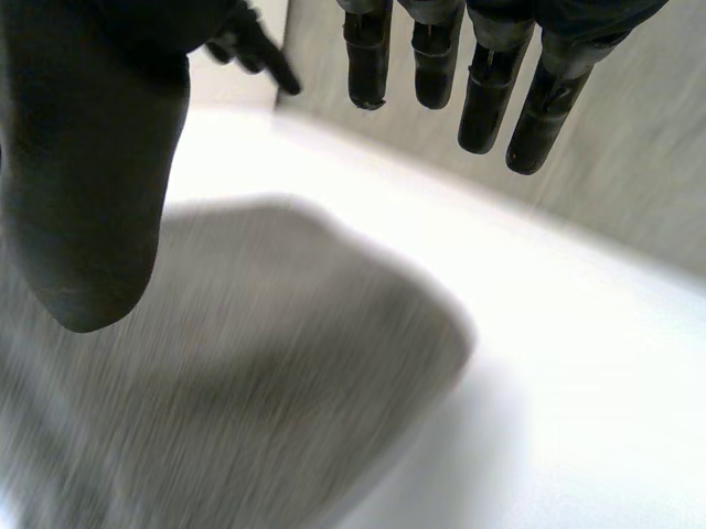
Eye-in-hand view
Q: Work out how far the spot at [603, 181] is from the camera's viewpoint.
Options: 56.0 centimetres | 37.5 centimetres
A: 56.0 centimetres
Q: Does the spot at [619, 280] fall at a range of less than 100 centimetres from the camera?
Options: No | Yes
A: Yes
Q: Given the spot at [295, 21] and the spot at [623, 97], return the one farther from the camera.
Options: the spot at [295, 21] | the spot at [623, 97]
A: the spot at [295, 21]
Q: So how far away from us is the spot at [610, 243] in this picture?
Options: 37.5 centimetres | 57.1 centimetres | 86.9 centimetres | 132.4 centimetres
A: 57.1 centimetres
